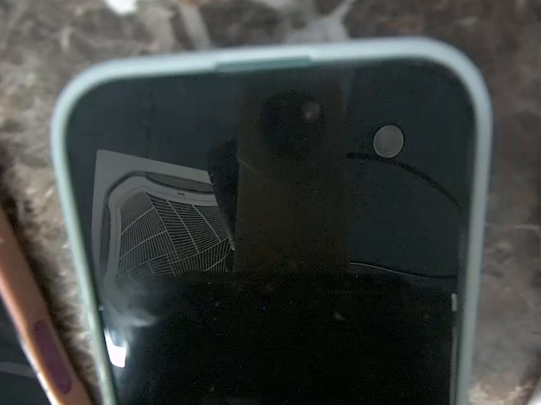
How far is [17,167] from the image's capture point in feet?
0.338

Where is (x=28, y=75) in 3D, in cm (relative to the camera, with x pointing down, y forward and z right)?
(-2.7, 9.8, -5.7)

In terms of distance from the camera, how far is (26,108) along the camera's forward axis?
99 millimetres

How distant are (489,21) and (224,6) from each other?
5.8cm

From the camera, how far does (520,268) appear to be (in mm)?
100

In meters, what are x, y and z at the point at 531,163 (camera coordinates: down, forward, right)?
(-0.009, 0.094, 0.063)

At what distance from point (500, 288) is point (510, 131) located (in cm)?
3.8

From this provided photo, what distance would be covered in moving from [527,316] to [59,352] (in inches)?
5.19

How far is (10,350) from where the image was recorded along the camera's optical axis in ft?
0.356

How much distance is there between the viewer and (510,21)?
88 mm

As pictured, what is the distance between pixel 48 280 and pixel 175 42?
0.070 meters

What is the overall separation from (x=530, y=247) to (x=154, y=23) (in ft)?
0.345

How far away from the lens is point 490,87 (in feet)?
0.299

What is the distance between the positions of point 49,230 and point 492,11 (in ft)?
0.388

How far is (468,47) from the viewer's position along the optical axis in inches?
3.53

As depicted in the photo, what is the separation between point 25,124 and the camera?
0.329 ft

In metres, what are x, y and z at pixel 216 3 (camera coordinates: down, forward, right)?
(-0.040, 0.092, -0.012)

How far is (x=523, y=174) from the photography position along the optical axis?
0.310 feet
